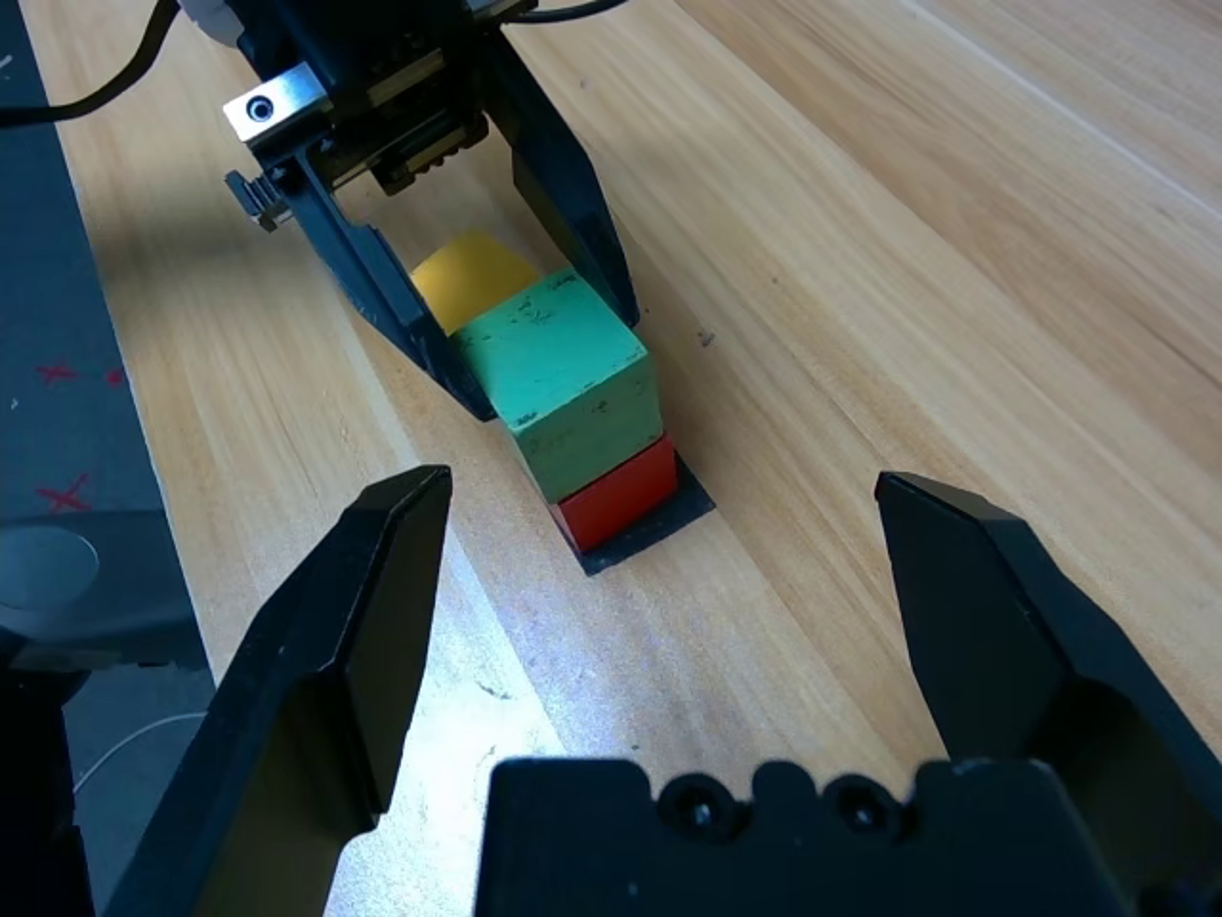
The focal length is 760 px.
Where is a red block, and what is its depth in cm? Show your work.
Location: (613, 501)
Endpoints: (565, 531), (674, 462)
Apparent size = sqrt((674 - 565)^2 + (531 - 462)^2) = 129 px
Actual size ≈ 4.2 cm
Depth = focal length * actual size / apparent size = 760 * 4.2 / 129 = 24.7 cm
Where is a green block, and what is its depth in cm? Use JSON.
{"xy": [566, 377], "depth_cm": 19.5}
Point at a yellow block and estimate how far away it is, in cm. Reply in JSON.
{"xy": [468, 276], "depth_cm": 26.6}
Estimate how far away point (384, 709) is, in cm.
9.3
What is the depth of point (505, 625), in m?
0.248
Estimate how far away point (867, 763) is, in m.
0.213
